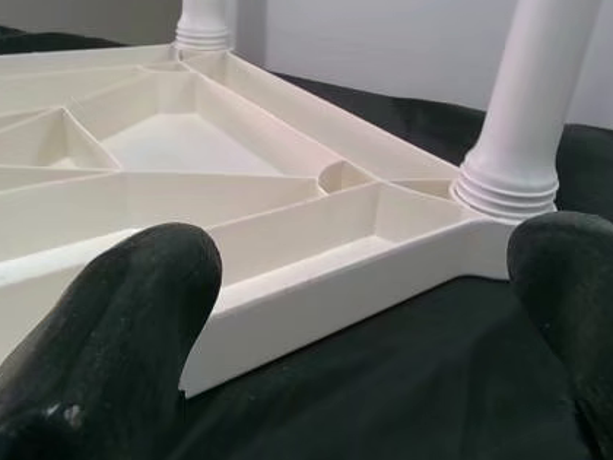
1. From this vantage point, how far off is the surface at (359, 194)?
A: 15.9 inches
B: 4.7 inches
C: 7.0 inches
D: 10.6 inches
D
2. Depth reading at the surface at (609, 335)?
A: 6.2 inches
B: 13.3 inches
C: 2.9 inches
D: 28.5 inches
C
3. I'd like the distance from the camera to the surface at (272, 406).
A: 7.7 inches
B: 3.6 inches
A
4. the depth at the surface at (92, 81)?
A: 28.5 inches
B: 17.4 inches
B
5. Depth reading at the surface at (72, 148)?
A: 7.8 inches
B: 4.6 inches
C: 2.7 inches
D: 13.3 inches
D
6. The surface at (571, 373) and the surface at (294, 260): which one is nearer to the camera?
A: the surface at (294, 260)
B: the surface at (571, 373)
B
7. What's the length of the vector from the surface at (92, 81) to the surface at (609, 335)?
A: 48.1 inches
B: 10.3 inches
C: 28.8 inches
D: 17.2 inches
D
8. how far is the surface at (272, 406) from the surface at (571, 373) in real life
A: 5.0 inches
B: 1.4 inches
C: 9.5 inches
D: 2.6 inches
A
